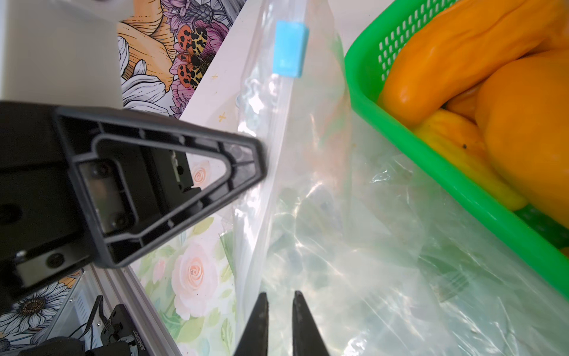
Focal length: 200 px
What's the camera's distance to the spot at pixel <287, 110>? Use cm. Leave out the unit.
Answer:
7.8
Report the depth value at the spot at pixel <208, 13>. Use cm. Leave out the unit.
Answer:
52.1
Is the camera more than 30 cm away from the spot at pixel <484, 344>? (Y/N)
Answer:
N
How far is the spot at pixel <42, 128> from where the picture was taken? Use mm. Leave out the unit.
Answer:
77
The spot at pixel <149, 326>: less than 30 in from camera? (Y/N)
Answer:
Y
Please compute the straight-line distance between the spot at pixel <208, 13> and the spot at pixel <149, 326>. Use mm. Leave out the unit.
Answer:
676
